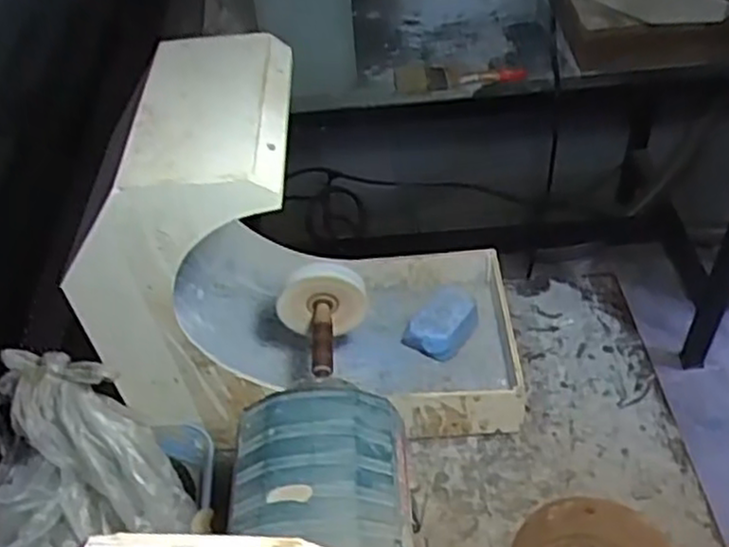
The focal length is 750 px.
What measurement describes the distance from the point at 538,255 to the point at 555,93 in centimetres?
67.9

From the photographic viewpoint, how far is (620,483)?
674 mm

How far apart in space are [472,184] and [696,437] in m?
0.81

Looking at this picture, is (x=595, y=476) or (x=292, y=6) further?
(x=292, y=6)

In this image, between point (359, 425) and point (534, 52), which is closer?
point (359, 425)

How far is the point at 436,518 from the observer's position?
662 mm

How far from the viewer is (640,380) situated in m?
0.74

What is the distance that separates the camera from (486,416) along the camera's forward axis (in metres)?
0.70

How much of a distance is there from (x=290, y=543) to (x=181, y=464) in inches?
15.89

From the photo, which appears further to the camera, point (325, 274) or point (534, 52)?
point (534, 52)

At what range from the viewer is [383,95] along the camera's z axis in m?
1.13

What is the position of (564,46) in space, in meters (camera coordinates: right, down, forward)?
(0.324, -0.367, 1.207)

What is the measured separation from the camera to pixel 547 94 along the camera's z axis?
1144mm

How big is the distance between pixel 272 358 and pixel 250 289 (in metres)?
0.09

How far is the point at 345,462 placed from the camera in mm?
504

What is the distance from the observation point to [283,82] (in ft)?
1.91

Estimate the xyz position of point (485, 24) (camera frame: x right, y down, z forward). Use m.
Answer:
(0.211, -0.436, 1.304)

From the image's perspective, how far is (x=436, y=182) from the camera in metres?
1.90

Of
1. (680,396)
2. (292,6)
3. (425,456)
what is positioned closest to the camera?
(425,456)

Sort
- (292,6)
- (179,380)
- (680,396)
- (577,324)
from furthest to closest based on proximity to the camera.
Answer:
1. (680,396)
2. (292,6)
3. (577,324)
4. (179,380)

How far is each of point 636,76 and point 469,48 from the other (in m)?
0.28

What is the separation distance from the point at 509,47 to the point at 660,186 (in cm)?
66.2

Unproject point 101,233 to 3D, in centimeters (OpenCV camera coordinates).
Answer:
(-18.2, -2.8, 51.6)
